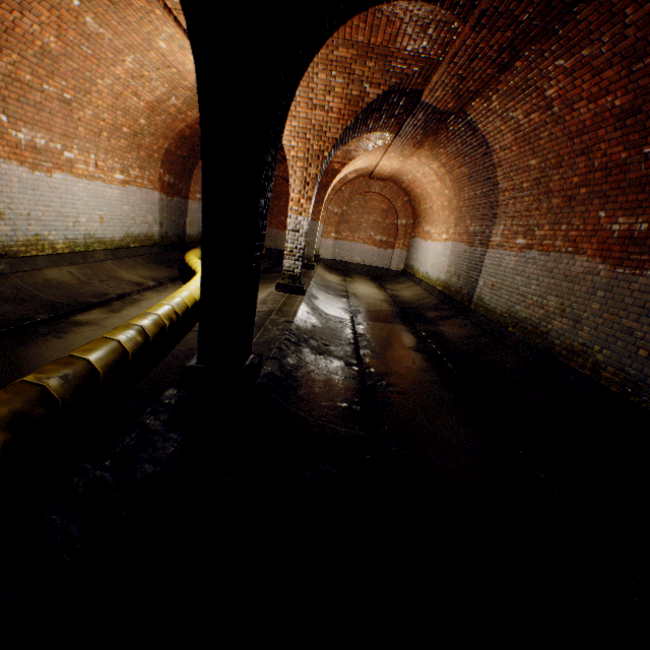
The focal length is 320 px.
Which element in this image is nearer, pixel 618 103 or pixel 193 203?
pixel 618 103

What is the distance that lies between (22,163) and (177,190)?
5822 mm

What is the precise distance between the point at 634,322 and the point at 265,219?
4685mm

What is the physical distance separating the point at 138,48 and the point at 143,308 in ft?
16.0

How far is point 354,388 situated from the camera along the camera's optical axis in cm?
440

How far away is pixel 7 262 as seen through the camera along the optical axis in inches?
224

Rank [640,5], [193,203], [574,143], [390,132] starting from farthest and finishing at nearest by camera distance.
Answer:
1. [193,203]
2. [390,132]
3. [574,143]
4. [640,5]

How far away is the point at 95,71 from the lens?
6.17m

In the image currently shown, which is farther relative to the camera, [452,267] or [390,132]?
[452,267]

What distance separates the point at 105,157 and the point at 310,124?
5.01 metres

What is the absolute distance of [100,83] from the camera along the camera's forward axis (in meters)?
6.46

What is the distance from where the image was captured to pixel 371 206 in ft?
55.3

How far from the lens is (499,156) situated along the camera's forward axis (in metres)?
7.07

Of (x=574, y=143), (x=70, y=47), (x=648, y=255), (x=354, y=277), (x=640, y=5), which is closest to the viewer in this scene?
(x=640, y=5)

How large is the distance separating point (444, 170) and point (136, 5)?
27.4ft

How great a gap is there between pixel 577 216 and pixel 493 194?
10.0 feet

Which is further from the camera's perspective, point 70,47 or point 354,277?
point 354,277

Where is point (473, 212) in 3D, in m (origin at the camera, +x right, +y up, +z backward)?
(4.21, 3.18, -9.20)

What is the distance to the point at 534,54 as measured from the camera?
14.4ft

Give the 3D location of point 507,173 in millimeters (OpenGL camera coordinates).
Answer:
(3975, 3310, -7086)

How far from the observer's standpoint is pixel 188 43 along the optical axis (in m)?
5.57

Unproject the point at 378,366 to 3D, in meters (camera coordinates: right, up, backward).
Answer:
(0.93, -0.72, -5.65)

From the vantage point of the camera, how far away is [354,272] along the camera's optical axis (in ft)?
58.2
